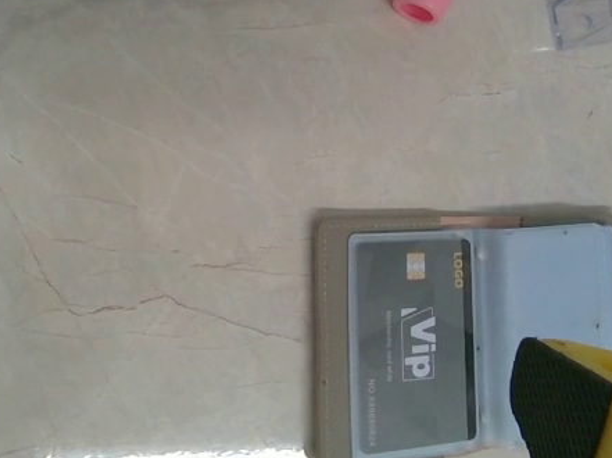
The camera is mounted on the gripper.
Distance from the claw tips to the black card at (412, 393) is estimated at 162 millimeters.
